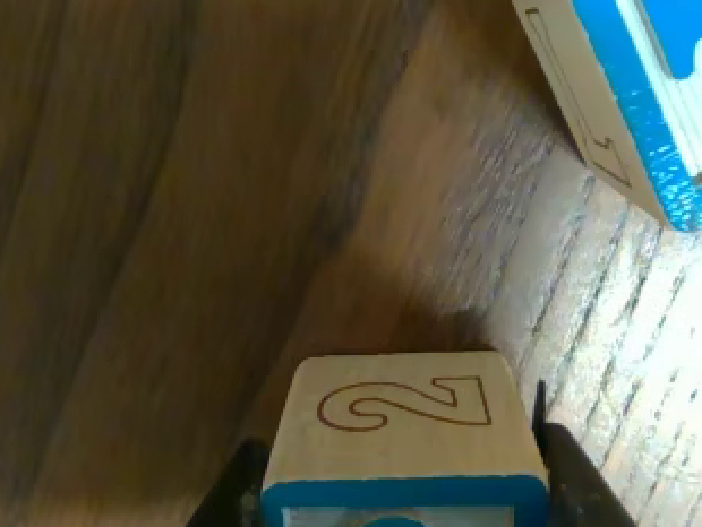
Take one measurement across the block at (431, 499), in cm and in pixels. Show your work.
Real size ~ 3.0 cm
Edges: (263, 499), (546, 499)
Size in pixels = 546 - 263 = 283 px
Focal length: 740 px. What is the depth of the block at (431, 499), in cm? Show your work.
Depth = focal length * real size / size in pixels = 740 * 3.0 / 283 = 7.8 cm
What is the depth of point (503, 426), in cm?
8.6
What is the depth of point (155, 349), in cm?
10.4
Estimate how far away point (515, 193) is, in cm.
9.7
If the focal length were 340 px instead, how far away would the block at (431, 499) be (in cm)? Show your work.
Depth = focal length * real size / size in pixels = 340 * 3.0 / 283 = 3.6 cm
